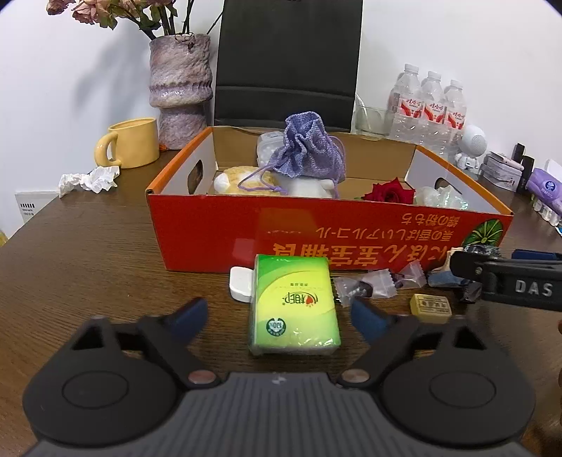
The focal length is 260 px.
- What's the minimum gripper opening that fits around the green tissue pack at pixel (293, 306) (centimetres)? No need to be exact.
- 5 centimetres
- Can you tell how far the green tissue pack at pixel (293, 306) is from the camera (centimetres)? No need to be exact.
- 15 centimetres
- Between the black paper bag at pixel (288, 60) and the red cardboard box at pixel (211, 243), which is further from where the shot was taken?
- the black paper bag
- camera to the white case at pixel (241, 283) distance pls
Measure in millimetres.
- 178 millimetres
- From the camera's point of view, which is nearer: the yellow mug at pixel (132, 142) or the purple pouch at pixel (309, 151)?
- the purple pouch
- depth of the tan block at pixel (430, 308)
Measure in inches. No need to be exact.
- 7 inches
